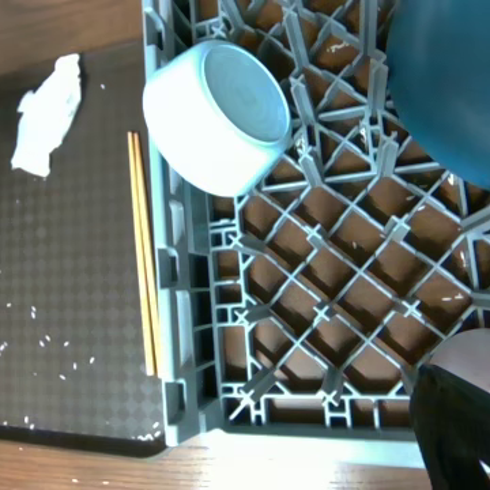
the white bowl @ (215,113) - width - 4.0 inches
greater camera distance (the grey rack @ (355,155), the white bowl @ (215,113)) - the grey rack
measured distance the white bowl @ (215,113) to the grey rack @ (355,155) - 5.5 inches
